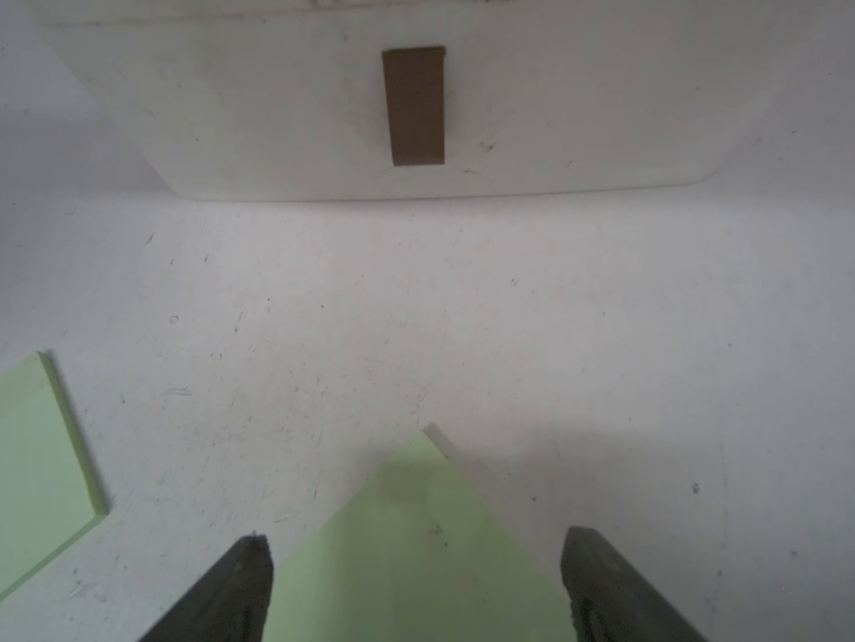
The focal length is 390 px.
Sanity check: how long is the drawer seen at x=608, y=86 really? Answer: 0.223 meters
